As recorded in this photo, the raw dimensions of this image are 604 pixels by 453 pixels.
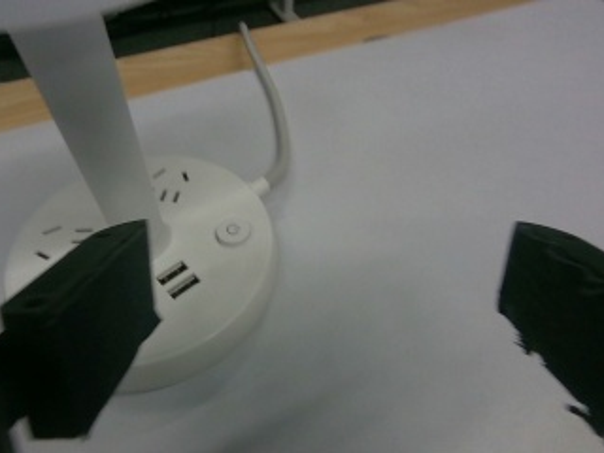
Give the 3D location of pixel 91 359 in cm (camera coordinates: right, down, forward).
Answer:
(-3.6, 2.3, 6.8)

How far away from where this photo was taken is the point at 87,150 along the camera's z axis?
0.127 metres

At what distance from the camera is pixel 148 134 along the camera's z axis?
26.9 centimetres

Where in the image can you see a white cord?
(278,123)

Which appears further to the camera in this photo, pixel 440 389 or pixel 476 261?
pixel 476 261

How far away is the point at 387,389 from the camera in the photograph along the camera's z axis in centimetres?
17.7

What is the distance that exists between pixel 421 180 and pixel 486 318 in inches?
3.69

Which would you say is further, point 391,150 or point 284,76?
point 284,76

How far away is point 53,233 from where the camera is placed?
0.587 ft

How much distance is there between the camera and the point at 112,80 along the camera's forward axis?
0.120 meters

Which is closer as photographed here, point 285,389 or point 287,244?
point 285,389

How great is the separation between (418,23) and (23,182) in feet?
1.157

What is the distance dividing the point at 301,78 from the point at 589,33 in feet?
0.946

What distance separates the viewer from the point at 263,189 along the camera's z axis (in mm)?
217

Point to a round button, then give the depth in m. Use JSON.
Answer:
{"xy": [231, 231], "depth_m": 0.186}

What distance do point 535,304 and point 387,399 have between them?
0.107 metres

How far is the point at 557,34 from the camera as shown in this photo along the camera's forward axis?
38.5 centimetres

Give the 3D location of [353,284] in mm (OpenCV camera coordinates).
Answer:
(26, 29, 208)

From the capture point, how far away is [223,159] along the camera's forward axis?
0.258 m
